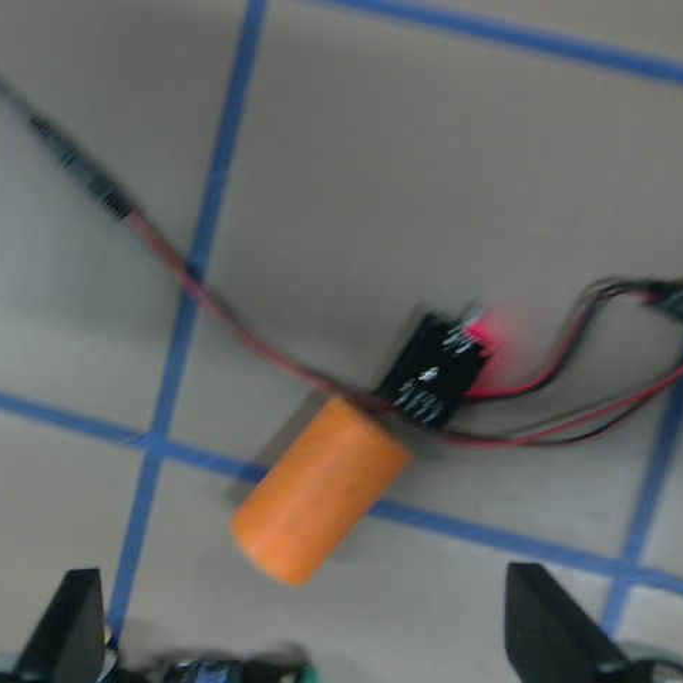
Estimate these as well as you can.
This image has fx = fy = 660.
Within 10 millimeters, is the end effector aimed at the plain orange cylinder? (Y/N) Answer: N
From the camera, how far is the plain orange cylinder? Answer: Around 273 millimeters
